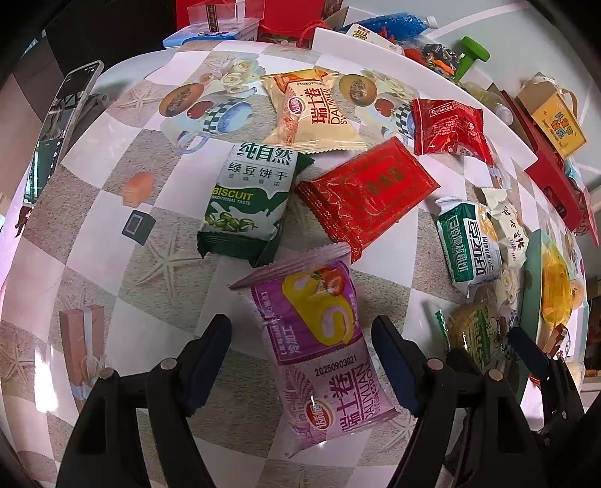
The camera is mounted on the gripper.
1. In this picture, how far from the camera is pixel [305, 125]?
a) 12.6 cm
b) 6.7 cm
a
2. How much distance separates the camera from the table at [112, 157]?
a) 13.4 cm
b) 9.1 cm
a
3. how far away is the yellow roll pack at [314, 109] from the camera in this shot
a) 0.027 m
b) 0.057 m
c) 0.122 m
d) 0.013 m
c
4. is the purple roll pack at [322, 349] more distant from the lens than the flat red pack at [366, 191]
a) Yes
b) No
b
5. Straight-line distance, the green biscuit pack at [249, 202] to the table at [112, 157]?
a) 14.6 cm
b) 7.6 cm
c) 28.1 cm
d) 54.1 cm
a
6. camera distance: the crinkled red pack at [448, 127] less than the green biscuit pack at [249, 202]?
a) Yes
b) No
b
